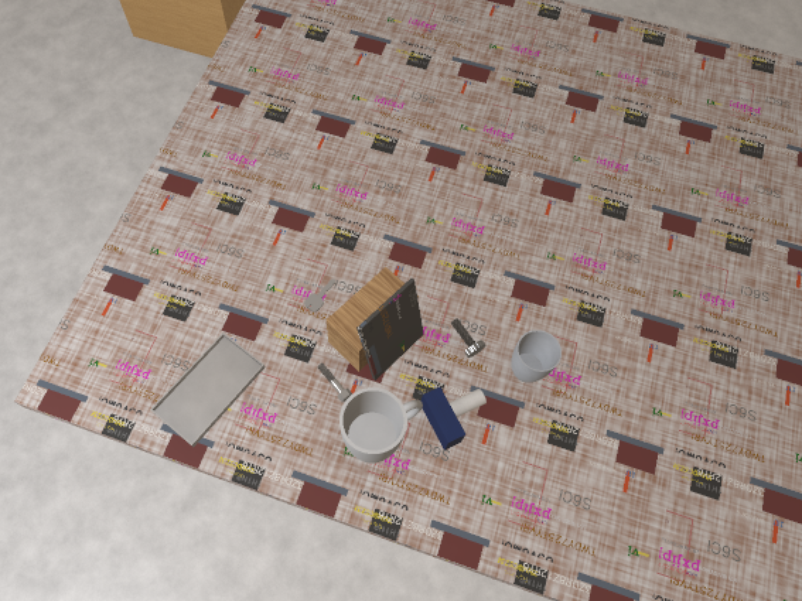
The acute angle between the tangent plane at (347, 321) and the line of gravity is 90 deg.
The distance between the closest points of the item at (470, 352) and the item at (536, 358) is 3.6 cm.
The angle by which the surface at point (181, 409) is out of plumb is 90 deg.
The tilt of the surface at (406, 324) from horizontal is 76 deg.
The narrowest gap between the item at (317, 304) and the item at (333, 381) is 7.7 cm.
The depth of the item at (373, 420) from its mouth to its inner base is 7.5 cm.
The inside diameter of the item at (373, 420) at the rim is 7.0 cm.
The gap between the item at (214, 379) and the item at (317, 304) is 9.9 cm.
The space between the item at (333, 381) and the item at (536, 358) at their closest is 20.6 cm.
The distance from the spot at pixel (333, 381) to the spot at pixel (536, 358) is 26.7 cm.
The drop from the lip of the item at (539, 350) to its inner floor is 6.2 cm.
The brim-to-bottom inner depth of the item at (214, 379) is 0.9 cm.
